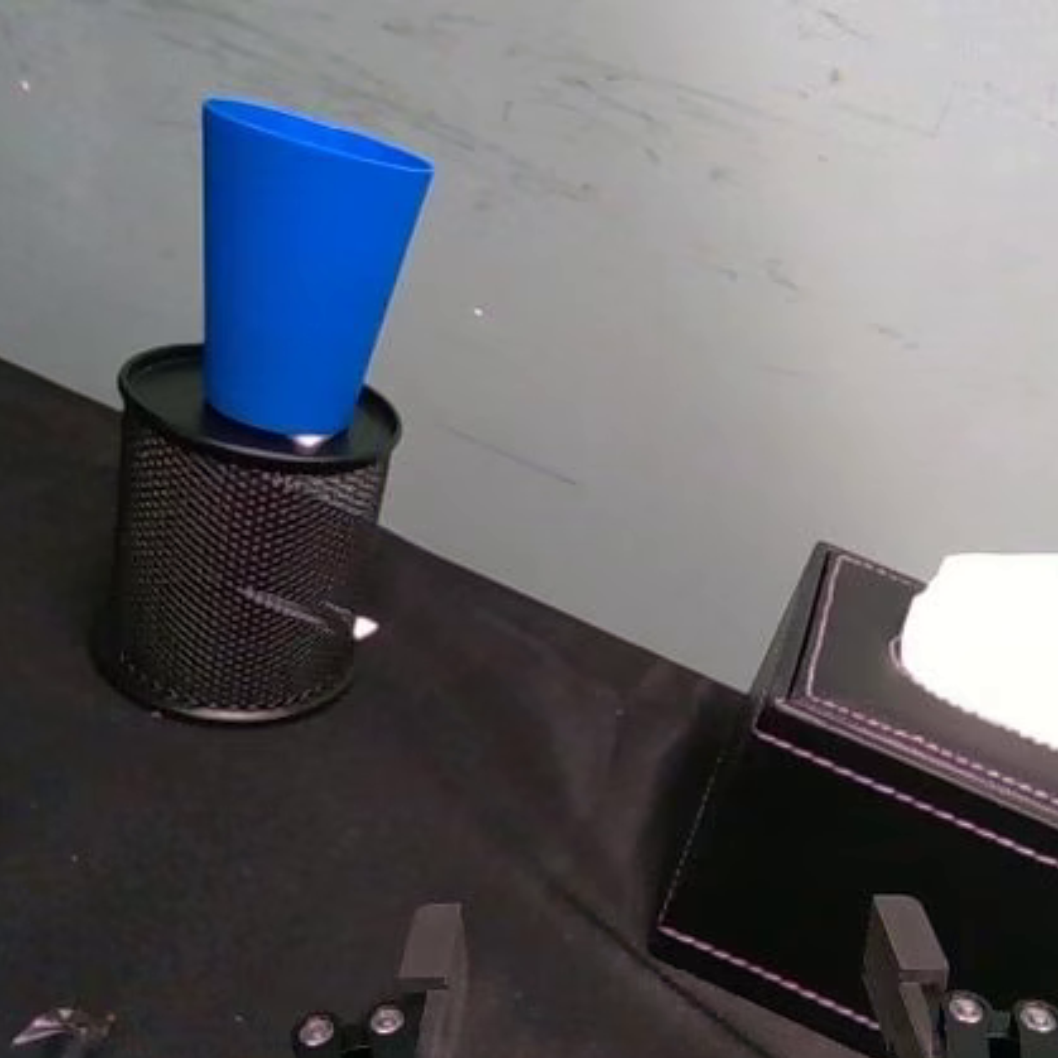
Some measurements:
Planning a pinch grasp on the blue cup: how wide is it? 5.2 centimeters.
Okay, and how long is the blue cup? 9.3 centimeters.
